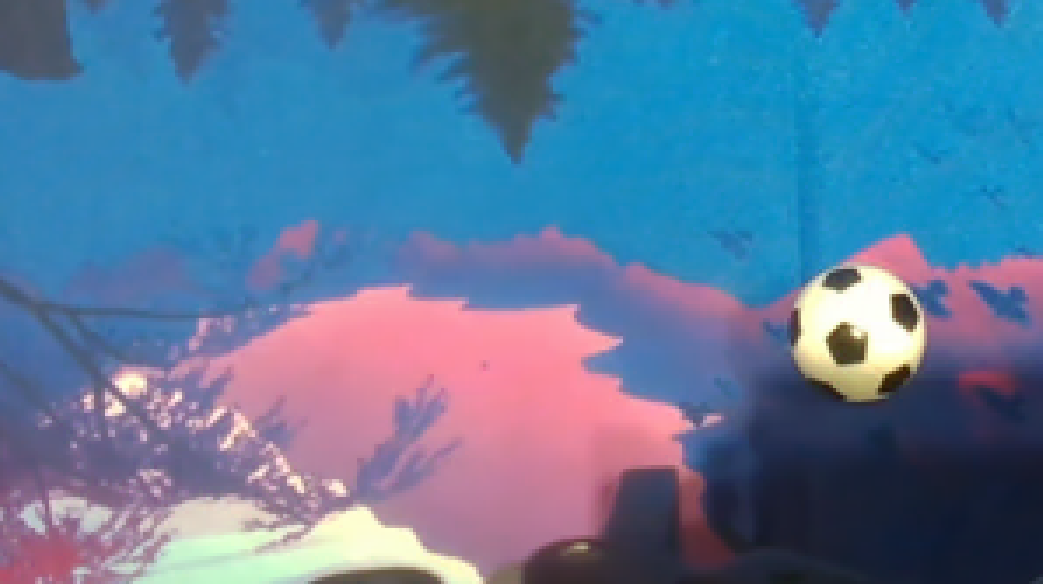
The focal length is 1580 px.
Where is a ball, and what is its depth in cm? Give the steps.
Location: (855, 309)
Opposite edges: (789, 333), (925, 333)
Size in the image = 925 - 789 = 136 px
Real size ≈ 3.4 cm
Distance from the camera = focal length * real size / size in the image = 1580 * 3.4 / 136 = 39.5 cm
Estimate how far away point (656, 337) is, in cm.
42.7
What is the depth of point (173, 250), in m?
0.427
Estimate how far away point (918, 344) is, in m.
0.401
